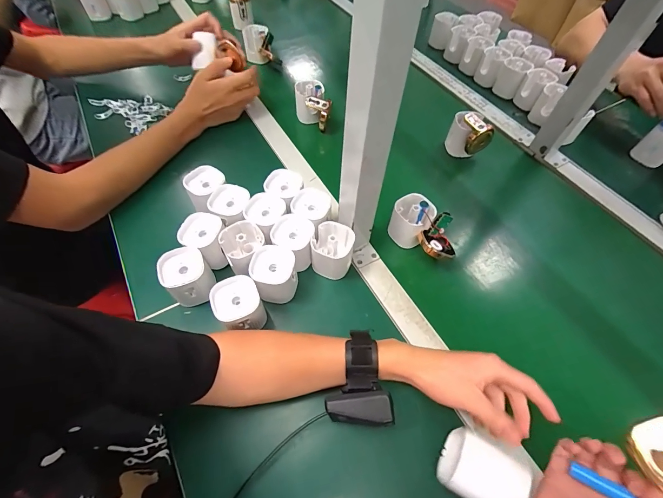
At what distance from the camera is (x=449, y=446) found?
1.144 ft

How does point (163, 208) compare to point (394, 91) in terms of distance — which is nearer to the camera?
point (394, 91)

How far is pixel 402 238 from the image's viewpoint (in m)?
0.496

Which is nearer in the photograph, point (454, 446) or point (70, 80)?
point (454, 446)

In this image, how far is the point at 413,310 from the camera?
44.4 cm

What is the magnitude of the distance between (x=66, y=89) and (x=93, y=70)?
1.390 feet

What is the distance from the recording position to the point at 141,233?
543 mm

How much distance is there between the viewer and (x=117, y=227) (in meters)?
0.531

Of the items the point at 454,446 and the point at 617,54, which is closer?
the point at 454,446

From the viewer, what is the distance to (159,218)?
0.555m

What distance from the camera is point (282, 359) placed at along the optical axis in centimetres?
34.2

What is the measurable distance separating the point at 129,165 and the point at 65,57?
39.3 centimetres

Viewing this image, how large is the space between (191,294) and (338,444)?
256 millimetres

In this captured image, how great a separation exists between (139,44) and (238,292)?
58.3 cm

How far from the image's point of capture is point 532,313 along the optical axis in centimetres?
73.8

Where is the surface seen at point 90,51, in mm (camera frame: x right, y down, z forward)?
(-499, -409, 665)

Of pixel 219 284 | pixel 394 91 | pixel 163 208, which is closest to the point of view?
pixel 394 91

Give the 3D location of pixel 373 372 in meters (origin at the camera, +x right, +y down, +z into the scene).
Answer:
(0.045, 0.132, 0.342)

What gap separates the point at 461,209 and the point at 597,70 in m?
0.289

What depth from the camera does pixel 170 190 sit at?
0.568 metres

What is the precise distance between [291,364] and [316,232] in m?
0.180

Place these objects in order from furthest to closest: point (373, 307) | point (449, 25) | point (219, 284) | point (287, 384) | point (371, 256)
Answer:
point (449, 25)
point (371, 256)
point (373, 307)
point (219, 284)
point (287, 384)

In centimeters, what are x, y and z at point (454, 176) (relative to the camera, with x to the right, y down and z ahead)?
(24.6, -14.4, 64.1)
